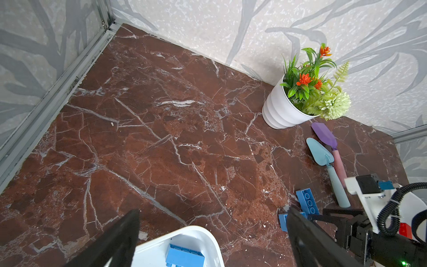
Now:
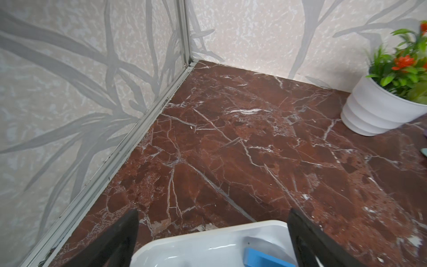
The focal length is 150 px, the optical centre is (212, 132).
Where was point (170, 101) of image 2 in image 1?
[80, 85]
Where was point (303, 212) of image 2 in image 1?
[219, 202]
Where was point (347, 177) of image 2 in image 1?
[256, 167]
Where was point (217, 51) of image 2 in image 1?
[147, 15]
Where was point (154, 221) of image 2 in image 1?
[67, 241]
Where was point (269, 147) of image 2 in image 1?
[198, 144]
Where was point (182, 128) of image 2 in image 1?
[100, 125]
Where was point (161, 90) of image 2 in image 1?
[67, 61]
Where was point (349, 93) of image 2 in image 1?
[272, 87]
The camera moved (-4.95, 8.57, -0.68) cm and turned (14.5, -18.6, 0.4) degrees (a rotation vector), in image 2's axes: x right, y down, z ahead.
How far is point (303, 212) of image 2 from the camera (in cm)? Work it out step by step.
In image 1: (219, 202)
Lens distortion: small, but non-square pixels can throw off triangulation
Estimated depth ≈ 27.1 cm
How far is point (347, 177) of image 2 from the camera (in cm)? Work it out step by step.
In image 1: (256, 167)
Lens distortion: small
Corrected for the turn = (256, 167) rotated by (-14.5, 18.6, -0.4) degrees = (327, 221)
Shift in y = 221 − 177 = 44 px
Pixels from centre = 221 − 132 = 89 px
Depth = (focal length × move down − pixels from centre × move ahead) / shift = (150 × 8.57 − 89 × (-0.68)) / 44 = (1285.5 − (-60.52)) / 44 = 1346.02 / 44 = 30.6 cm
